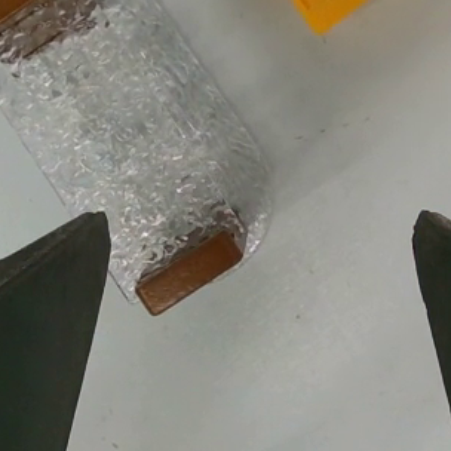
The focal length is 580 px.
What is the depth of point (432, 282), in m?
0.136
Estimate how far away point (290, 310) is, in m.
0.390
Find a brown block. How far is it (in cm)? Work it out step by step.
Pixel: (163, 288)
Endpoints: (142, 302), (236, 242)
Size in the image = sqrt((236 - 142)^2 + (302 - 242)^2) = 112 px
Physical size: about 5.9 cm
Depth = focal length * physical size / size in the image = 580 * 5.9 / 112 = 30.6 cm
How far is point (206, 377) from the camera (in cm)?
39.4
